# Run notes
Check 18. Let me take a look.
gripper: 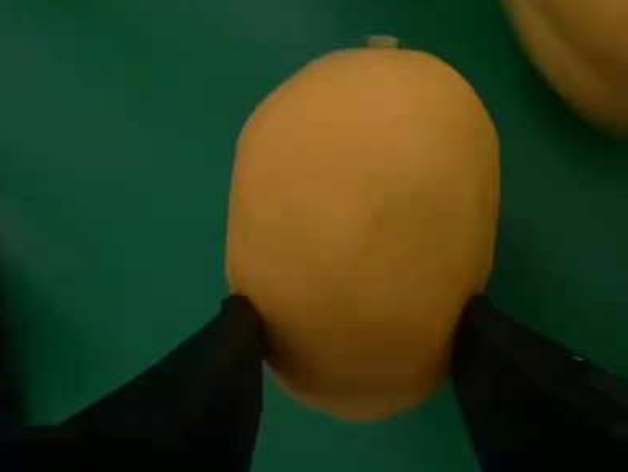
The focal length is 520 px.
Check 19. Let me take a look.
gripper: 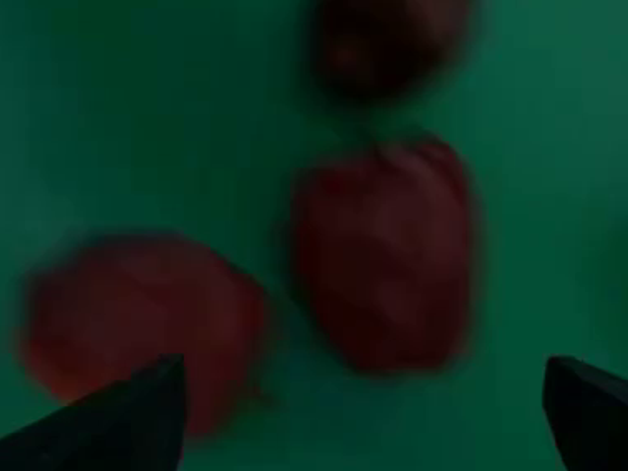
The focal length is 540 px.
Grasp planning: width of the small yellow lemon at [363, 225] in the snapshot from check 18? 5.3 centimeters
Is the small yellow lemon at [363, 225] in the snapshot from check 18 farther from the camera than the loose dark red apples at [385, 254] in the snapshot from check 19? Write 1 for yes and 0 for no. 0
